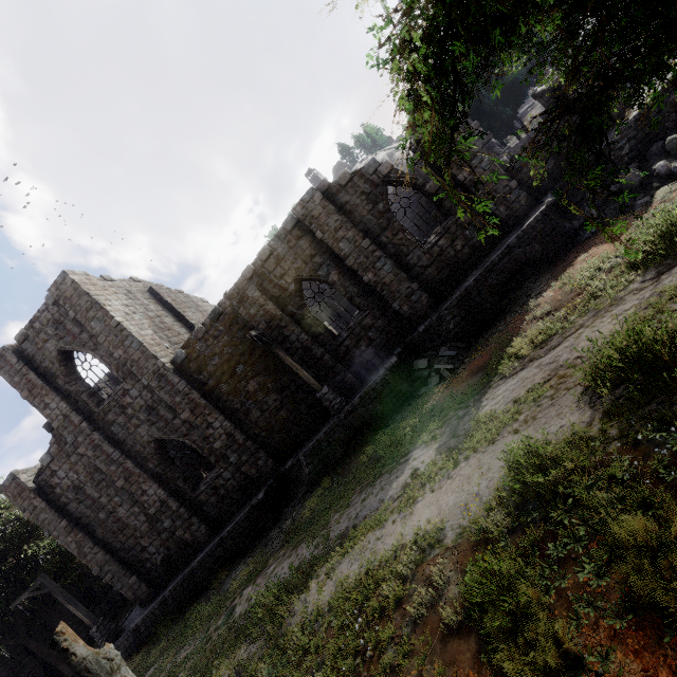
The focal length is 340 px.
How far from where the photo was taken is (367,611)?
5.94 meters

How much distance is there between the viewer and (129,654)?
15.2 meters

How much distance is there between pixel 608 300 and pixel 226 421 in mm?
14183

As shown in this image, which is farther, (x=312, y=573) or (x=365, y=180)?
(x=365, y=180)

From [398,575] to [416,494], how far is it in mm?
1637

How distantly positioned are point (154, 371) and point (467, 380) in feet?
42.7

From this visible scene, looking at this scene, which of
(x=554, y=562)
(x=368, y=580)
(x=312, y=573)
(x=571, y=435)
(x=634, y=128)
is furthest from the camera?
(x=634, y=128)

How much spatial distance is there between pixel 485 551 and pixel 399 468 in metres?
3.98

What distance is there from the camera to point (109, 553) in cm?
1661

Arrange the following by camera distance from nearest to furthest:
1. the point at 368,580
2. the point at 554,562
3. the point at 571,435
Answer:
the point at 554,562 → the point at 571,435 → the point at 368,580

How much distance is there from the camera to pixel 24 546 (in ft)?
62.9

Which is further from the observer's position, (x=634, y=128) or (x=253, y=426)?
(x=253, y=426)

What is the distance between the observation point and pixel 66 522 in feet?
53.6

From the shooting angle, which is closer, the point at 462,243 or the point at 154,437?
the point at 462,243

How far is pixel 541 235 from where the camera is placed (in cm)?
1171

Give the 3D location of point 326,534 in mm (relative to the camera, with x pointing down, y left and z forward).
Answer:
(5394, 334, 9305)

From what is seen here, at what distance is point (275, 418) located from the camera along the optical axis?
15375 mm

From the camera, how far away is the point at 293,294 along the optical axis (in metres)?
14.6

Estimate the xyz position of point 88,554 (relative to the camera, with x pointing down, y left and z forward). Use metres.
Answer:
(10.62, 12.29, 16.62)

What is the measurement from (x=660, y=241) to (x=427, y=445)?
6771 millimetres

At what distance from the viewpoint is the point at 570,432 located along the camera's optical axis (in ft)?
18.3

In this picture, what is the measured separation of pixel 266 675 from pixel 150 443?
1165 centimetres

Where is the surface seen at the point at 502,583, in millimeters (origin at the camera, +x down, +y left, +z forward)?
(3134, -2105, 4332)
